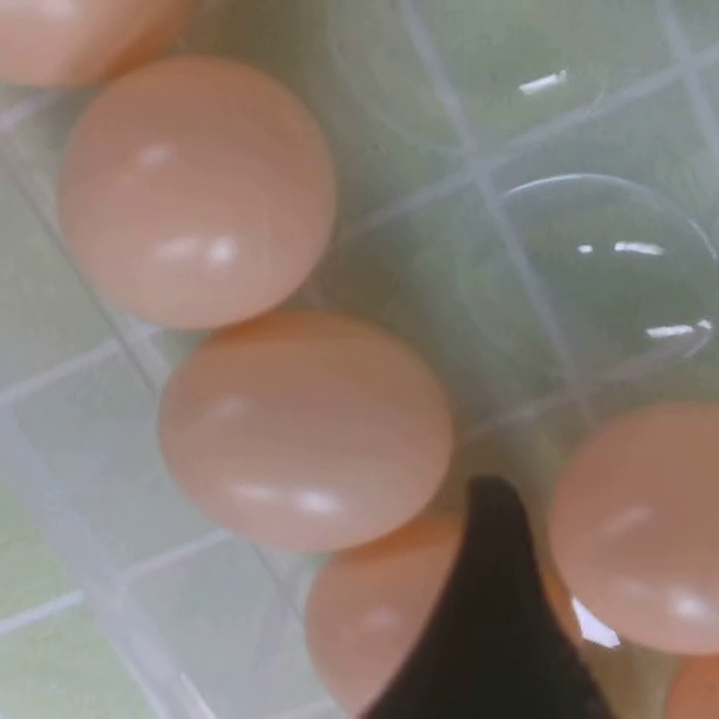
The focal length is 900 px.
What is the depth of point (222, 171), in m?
0.14
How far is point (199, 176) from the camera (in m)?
0.14
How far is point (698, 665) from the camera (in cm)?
16.8
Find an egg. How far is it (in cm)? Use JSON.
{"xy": [199, 201], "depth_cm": 13.9}
